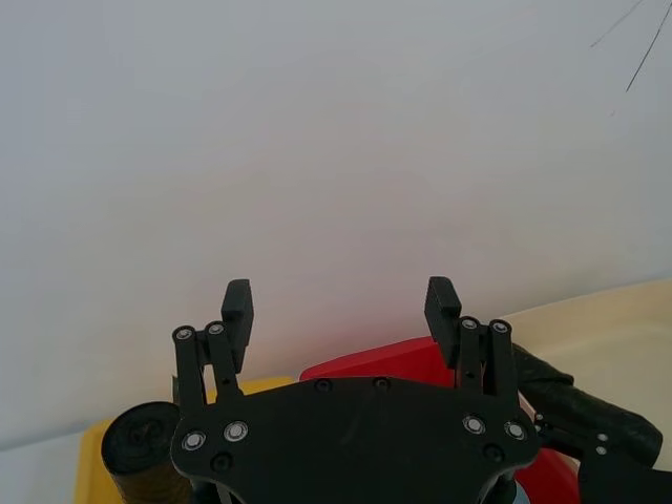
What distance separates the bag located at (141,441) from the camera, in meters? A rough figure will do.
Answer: 0.23
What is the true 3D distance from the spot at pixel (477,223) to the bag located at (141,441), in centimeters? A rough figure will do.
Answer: 37
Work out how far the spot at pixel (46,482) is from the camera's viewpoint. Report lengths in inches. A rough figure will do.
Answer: 15
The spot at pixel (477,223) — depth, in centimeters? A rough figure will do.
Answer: 45
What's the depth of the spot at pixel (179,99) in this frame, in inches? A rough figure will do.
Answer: 12
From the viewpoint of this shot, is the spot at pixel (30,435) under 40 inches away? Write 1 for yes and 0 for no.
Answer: 1
